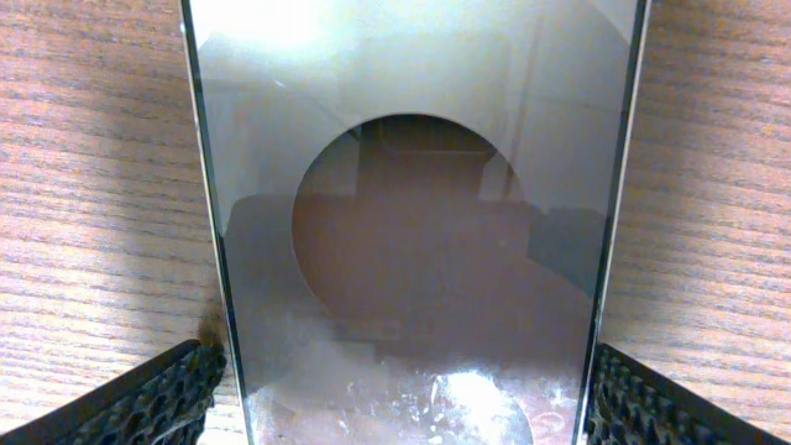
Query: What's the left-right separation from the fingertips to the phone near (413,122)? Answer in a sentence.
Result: Centering the tool tip on the phone calls for a sideways translation of 0.4 centimeters to the right.
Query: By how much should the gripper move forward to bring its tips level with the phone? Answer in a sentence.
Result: The approach depth from the fingertips to the phone is about 1.0 centimeters.
